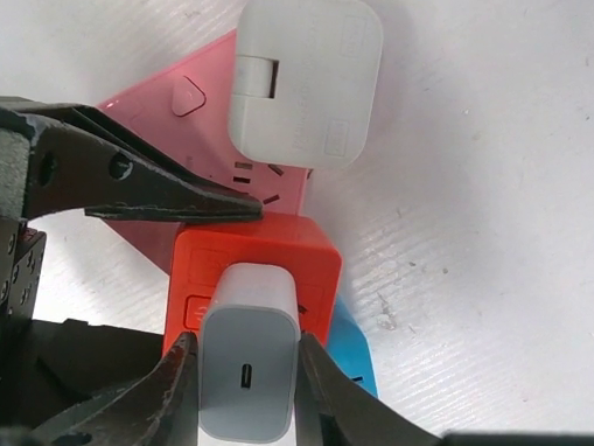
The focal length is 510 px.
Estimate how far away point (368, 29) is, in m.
0.19
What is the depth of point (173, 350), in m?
0.12
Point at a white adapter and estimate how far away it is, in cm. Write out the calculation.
Pixel: (307, 51)
Opposite edges: (235, 73), (374, 87)
Span in pixels = sqrt((374 - 235)**2 + (87 - 73)**2) = 140 px
True span ~ 5.5 cm
Distance from the camera = focal length * true span / span in pixels = 510 * 5.5 / 140 = 20.0 cm
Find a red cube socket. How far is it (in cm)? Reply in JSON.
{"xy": [284, 241], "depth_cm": 18.2}
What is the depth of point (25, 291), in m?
0.17
